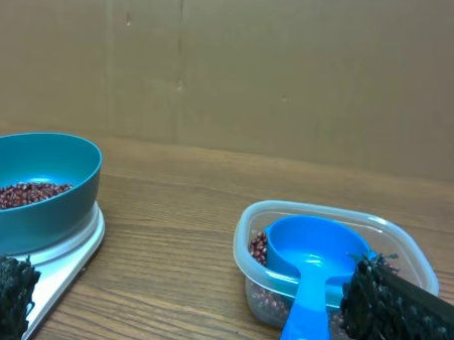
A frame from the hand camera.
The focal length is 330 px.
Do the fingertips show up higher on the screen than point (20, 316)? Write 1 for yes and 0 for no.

1.

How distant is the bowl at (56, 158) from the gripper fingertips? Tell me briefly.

The bowl at (56, 158) lies roughly 35.3 cm from the fingertips.

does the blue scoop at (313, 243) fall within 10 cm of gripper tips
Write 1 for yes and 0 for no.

0

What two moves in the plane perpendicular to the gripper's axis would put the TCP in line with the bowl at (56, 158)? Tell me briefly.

It's 17.1 cm to the left and 9.7 cm down.

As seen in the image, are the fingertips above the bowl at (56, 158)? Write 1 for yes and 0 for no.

0.

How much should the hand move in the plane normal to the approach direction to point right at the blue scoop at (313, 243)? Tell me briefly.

It's 11.9 cm to the right and 14.3 cm down.

